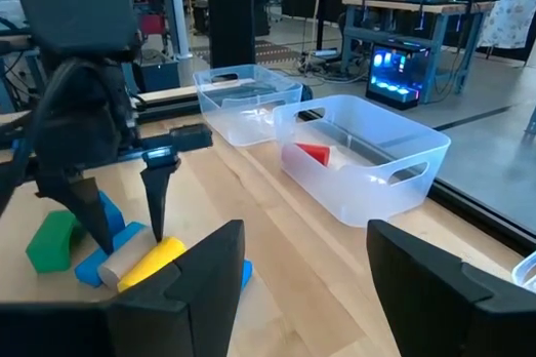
Question: What move in the plane normal to the approach direction makes the tool tip face the blue block @ <86, 273> head-on (cm)?
Answer: Left by 17.8 cm; down by 12.4 cm.

Question: If the end effector travels 8.3 cm straight along where it's pointed, does it stop short of the green block @ <59, 232>? Yes or no?
Answer: Yes.

Question: How far does the camera sit from the blue block @ <86, 273> (cm)?
Answer: 29.8 cm.

